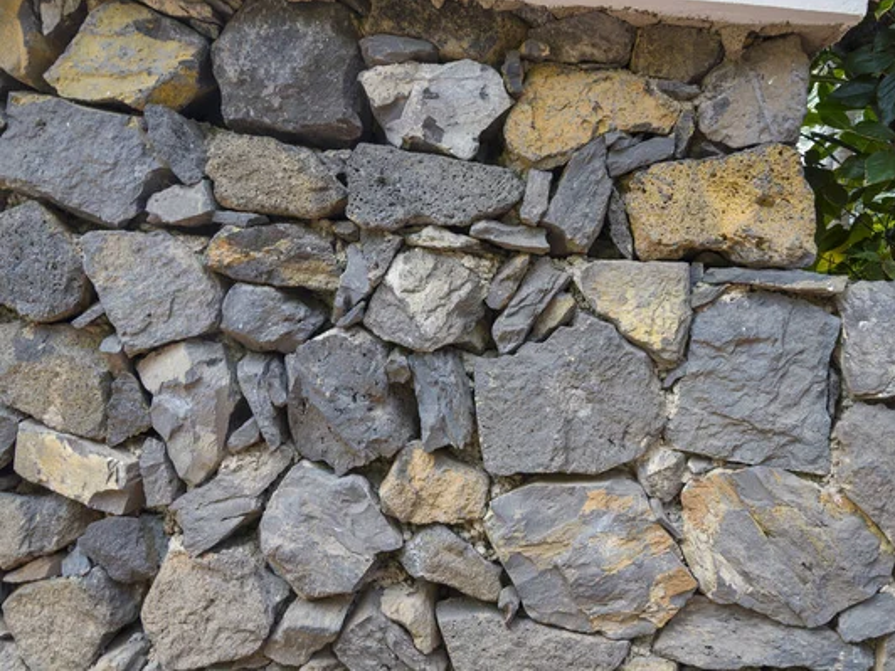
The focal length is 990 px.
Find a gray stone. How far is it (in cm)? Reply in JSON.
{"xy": [781, 545], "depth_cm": 155.0}
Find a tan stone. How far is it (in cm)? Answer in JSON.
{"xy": [725, 209], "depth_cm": 154.2}
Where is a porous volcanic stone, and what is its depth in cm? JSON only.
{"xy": [567, 402], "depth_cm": 157.2}
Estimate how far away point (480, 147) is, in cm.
160.5
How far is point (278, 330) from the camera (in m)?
1.62
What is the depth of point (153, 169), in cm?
164.1
